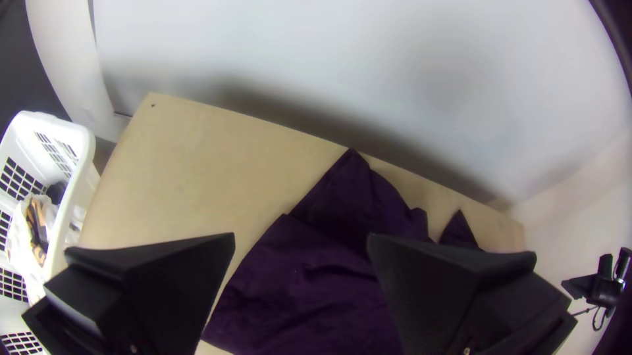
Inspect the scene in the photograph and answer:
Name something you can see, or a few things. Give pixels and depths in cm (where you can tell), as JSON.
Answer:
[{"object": "white basket", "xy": [79, 178]}, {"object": "shirt", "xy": [310, 283], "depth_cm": 24.2}]

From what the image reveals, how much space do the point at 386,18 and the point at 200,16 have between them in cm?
36.8

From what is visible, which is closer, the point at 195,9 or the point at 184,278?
the point at 184,278

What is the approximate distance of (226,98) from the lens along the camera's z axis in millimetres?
566

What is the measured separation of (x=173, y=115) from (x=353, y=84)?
377 millimetres

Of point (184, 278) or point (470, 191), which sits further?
point (470, 191)

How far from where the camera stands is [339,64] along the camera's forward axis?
0.428 meters

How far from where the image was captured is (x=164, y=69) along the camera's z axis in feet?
1.555

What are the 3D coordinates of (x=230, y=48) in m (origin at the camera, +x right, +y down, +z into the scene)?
(-0.152, -0.294, 0.421)

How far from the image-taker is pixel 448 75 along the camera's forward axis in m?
0.375

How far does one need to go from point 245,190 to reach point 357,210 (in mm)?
158

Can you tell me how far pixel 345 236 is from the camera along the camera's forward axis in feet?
0.976

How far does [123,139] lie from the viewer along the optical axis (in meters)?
0.258

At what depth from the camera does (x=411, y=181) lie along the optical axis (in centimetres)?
39.6

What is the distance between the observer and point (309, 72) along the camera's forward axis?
461 millimetres

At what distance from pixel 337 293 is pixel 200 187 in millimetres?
213

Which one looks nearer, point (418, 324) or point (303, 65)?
point (418, 324)

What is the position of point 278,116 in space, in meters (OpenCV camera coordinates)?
(-0.059, -0.180, 0.607)
